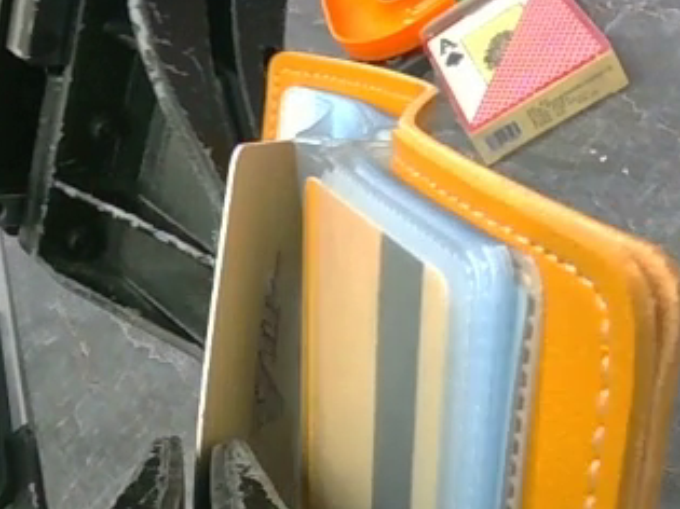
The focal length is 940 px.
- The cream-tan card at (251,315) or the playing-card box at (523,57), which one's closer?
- the cream-tan card
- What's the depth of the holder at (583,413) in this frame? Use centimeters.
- around 10.2 centimeters
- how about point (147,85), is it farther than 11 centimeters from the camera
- yes
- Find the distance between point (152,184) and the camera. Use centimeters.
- around 22.3 centimeters
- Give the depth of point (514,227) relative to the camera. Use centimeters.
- around 11.0 centimeters
